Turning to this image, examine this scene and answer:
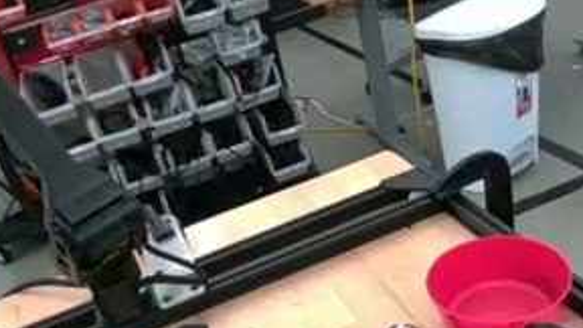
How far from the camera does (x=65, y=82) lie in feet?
7.091

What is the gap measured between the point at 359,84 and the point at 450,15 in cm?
130.7

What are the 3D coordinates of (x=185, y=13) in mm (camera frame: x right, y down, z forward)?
(-341, -478, 2175)

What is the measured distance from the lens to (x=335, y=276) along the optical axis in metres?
0.679

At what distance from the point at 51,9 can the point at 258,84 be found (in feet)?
2.301

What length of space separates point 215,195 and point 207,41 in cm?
55.3

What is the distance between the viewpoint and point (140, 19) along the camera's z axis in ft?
7.021

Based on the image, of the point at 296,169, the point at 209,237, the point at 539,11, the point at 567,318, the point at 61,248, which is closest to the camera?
the point at 567,318

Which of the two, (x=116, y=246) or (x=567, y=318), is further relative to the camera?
(x=116, y=246)

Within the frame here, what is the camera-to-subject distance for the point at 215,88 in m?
2.325

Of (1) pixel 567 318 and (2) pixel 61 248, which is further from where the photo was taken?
(2) pixel 61 248

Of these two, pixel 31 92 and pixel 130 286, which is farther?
pixel 31 92

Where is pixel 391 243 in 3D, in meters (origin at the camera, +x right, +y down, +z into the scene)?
(0.109, 0.088, 0.708)

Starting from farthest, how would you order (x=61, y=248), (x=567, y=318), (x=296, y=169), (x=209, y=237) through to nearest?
(x=296, y=169)
(x=209, y=237)
(x=61, y=248)
(x=567, y=318)

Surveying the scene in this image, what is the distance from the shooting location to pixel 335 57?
4076 mm

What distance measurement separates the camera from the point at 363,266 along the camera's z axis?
2.238 feet

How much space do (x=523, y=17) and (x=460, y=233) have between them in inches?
63.51

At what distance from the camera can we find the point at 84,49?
215.6cm

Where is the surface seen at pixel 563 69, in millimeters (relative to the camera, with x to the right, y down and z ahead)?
(1305, -444, 3174)

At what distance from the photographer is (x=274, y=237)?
734 mm

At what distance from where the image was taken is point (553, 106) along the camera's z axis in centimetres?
286.4

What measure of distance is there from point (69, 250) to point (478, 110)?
6.009 ft

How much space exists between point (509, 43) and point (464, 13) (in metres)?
0.225
